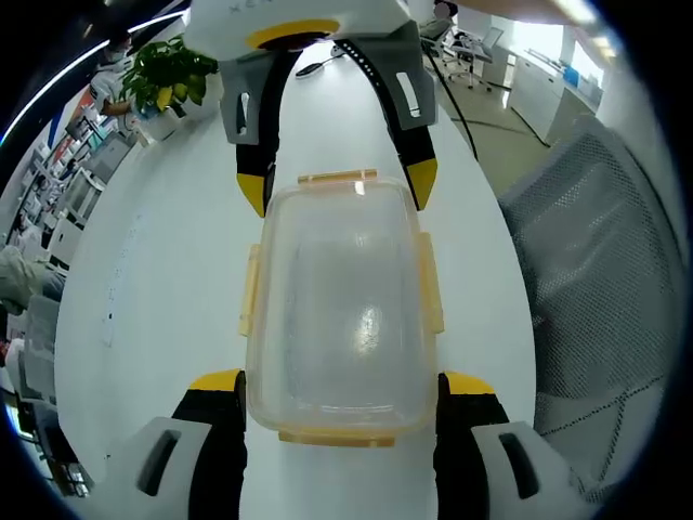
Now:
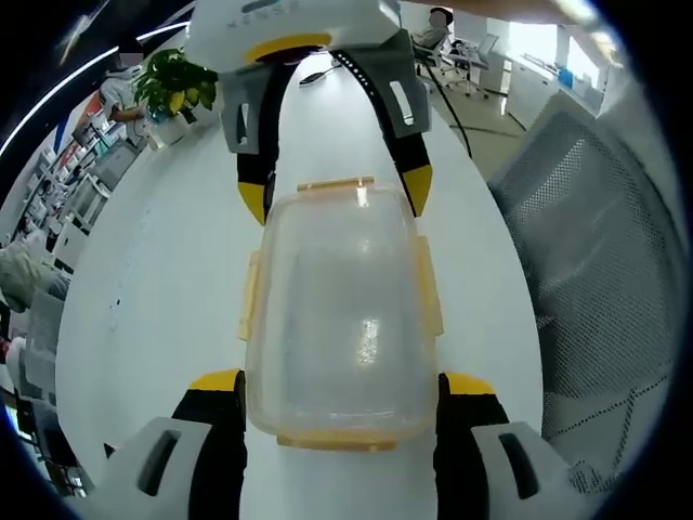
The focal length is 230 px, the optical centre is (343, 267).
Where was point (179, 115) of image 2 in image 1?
[169, 109]
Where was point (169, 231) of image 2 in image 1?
[158, 238]
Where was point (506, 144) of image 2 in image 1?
[508, 139]
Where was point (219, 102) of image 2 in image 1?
[216, 92]
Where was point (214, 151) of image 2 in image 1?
[207, 147]
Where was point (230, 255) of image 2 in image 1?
[221, 270]
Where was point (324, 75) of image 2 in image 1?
[322, 66]
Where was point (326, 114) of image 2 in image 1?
[325, 107]
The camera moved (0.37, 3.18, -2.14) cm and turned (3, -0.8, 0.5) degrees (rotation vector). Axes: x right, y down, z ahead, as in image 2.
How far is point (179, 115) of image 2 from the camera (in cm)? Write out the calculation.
In image 1: (169, 109)
Lens distortion: too large to triangulate
Depth ≈ 47.9 cm
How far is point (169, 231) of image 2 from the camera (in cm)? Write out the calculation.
In image 1: (158, 238)
Lens distortion: too large to triangulate
Depth ≈ 30.4 cm
